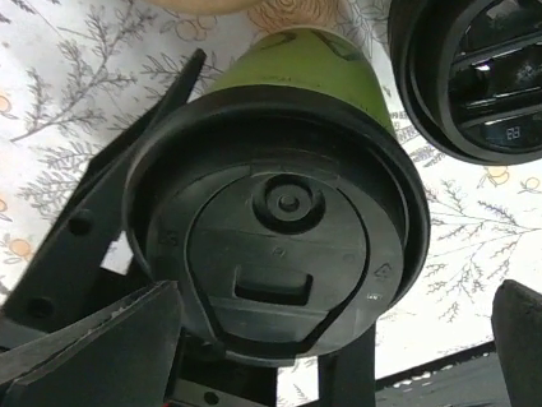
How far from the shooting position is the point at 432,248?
0.29 meters

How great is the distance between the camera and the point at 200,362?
22.4 cm

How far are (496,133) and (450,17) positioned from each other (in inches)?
1.88

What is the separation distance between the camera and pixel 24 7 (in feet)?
0.83

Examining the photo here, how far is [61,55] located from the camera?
0.865ft

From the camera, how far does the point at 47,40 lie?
261mm

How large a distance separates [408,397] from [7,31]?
31.5 centimetres

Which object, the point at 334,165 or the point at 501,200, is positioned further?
the point at 501,200

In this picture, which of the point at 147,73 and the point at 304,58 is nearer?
the point at 304,58

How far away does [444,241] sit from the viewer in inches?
11.49

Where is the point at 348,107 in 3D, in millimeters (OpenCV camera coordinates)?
(19, -23, 136)

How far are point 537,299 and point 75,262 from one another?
0.15 meters

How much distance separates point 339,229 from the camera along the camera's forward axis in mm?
137

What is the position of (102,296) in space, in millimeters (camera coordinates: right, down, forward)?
(-59, 33, 201)

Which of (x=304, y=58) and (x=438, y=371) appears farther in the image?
(x=438, y=371)

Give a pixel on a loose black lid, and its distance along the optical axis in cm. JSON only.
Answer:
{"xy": [518, 42], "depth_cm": 17.7}

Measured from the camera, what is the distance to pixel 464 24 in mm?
174

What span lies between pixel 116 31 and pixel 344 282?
16.8 cm
